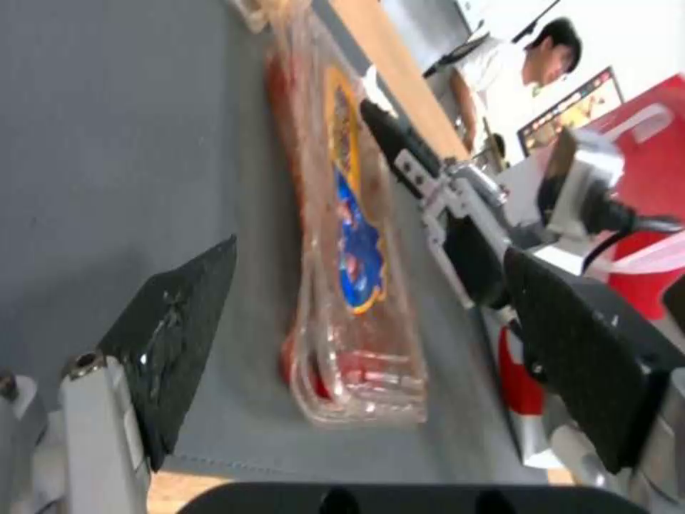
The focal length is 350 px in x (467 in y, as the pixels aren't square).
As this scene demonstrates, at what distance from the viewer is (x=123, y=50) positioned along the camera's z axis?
152 millimetres

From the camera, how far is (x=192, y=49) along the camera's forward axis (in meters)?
0.186

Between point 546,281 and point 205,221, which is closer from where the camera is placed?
point 546,281

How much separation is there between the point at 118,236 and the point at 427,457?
21.5 centimetres

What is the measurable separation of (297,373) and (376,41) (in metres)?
0.452

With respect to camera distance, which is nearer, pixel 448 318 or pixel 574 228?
pixel 574 228

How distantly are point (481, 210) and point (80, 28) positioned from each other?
200 millimetres

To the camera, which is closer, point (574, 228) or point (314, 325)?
point (314, 325)

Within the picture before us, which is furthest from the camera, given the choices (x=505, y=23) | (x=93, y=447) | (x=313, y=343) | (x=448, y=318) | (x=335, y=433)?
(x=505, y=23)

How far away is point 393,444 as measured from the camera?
0.713 feet

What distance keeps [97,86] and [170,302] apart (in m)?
0.092

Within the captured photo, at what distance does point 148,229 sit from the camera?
13.6cm

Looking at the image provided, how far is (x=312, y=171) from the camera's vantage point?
17.4 cm

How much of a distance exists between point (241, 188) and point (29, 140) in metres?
0.086

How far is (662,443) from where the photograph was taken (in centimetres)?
7.0

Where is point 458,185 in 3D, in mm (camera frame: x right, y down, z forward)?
(69, -32, 204)

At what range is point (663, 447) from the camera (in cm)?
7.0

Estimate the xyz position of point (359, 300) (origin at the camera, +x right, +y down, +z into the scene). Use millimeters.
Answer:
(10, 17, 178)

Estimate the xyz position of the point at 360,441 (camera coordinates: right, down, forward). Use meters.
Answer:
(0.011, 0.077, 0.194)

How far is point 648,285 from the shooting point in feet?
1.060

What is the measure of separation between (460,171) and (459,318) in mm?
200

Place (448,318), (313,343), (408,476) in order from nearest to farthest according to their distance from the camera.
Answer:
(313,343) < (408,476) < (448,318)

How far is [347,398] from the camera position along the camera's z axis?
5.81 inches
